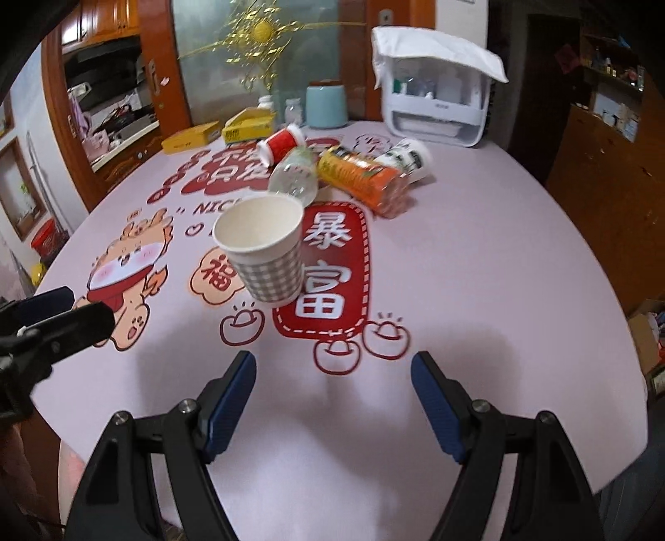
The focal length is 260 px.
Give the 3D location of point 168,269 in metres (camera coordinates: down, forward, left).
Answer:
(-0.022, 0.275, 0.210)

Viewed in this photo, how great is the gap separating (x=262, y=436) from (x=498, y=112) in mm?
3509

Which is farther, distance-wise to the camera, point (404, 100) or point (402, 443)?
point (404, 100)

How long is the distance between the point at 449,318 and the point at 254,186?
354 mm

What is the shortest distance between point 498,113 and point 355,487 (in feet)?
11.508

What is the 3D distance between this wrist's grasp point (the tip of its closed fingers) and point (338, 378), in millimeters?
73

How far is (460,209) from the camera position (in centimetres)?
33.5

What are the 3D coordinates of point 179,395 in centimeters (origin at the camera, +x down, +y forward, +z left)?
(9.6, 17.9, 13.6)

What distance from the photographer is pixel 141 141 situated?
114.5 centimetres

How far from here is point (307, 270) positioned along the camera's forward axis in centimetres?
26.5

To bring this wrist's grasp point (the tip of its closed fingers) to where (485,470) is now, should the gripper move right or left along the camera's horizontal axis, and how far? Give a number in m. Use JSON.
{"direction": "right", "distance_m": 0.040}

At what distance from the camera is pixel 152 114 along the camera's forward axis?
1.225 metres

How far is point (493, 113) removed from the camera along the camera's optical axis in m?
2.047

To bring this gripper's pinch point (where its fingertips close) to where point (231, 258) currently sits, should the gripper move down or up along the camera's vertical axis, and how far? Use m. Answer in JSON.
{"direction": "up", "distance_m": 0.058}

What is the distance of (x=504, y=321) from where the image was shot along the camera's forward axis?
0.217 m

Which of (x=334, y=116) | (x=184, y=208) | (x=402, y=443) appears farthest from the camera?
(x=334, y=116)

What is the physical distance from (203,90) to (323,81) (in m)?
0.428

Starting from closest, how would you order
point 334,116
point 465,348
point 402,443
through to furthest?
point 402,443 < point 465,348 < point 334,116

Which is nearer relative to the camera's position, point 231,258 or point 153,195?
point 231,258

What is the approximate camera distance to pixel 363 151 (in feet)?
1.543

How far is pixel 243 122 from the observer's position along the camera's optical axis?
20.77 inches

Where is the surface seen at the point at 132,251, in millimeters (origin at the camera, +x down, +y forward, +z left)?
(-55, 305, 317)

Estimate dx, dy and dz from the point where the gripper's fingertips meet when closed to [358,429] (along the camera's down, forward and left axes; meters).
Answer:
(0.069, 0.037, -0.018)

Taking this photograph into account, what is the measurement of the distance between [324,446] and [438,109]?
0.639 metres

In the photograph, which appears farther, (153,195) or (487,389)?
(153,195)

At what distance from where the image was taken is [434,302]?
0.235 metres

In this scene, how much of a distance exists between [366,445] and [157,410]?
0.602ft
